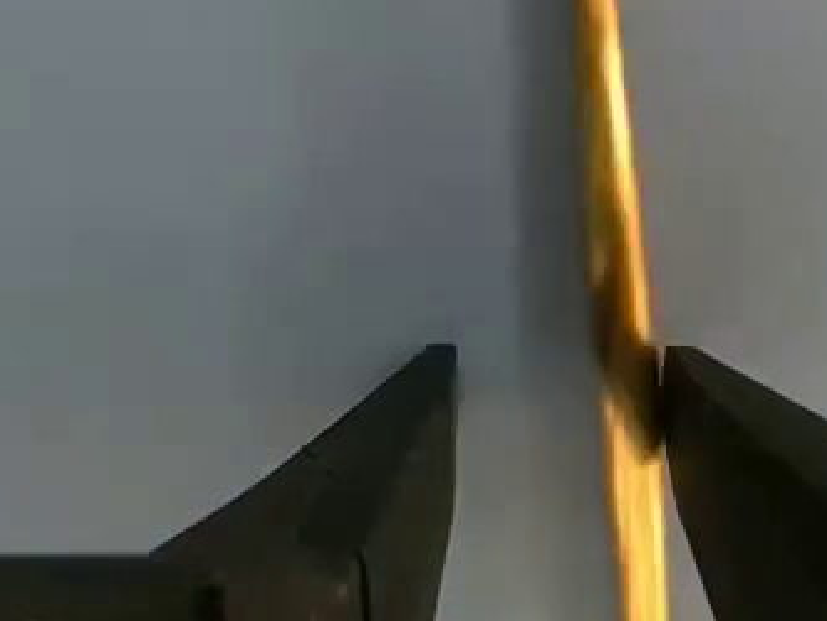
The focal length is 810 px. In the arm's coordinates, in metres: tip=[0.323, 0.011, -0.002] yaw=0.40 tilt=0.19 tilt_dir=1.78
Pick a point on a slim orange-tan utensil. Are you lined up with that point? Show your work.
Slim orange-tan utensil: pixel (610, 184)
Going straight down, the gripper lands at: (573, 375)
Error right in the picture ≈ 0.003 m
Error up in the picture ≈ 0.028 m
Picture right, in the arm's axes = (cos(yaw), sin(yaw)) = (cos(0.40), sin(0.40)) = (0.921, 0.389)
Picture up, in the arm's axes = (-sin(yaw), cos(yaw)) = (-0.389, 0.921)
Move = error right × picture right + error up × picture up = 0.003 × (0.921, 0.389) + 0.028 × (-0.389, 0.921) = (-0.008, 0.027) m
New position = tip + move = (0.323, 0.011) + (-0.008, 0.027) = (0.315, 0.038) m
Length of the move = √((-0.008)² + 0.027²) = 0.028 m
Lined up (within 0.02 m)? 0.028 ≥ 0.02, so no
